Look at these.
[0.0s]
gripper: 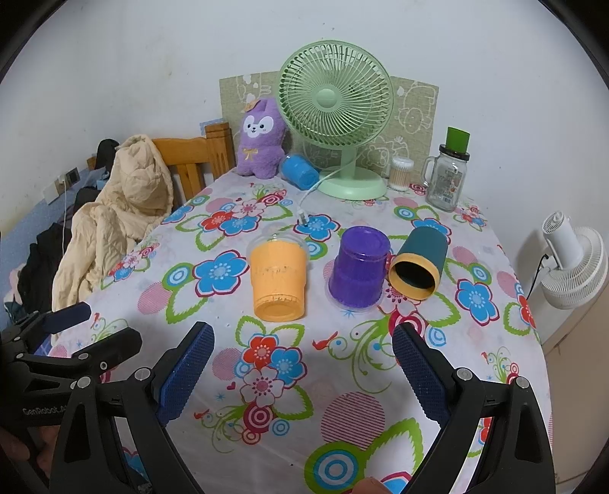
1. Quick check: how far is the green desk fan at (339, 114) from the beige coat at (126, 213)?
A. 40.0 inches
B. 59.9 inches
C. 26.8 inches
C
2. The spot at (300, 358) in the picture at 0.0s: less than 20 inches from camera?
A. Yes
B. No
A
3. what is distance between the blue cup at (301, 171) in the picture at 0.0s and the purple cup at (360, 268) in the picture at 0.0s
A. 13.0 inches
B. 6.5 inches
A
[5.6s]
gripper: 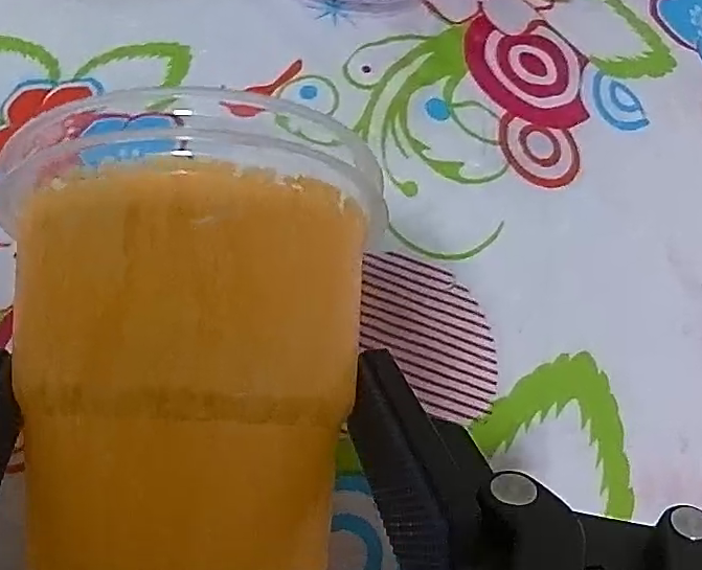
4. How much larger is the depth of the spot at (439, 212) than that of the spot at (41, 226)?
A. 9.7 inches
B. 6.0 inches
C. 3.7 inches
C
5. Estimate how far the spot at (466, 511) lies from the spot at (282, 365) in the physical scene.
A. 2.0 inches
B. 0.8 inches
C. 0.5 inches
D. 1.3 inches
D
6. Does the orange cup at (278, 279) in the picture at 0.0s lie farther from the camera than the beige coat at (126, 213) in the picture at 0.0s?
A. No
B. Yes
A
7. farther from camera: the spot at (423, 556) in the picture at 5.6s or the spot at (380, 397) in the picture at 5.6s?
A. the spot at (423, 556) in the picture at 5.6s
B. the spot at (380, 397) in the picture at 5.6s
B
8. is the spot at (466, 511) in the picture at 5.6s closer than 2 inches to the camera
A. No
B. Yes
A
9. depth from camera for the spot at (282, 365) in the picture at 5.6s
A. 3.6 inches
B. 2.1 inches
A
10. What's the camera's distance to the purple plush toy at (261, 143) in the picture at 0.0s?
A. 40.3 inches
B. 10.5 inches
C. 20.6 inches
C
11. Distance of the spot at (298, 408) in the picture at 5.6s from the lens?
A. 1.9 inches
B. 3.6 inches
B
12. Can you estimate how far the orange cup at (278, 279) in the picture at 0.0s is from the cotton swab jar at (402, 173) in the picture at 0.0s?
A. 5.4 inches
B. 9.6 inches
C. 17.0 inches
C
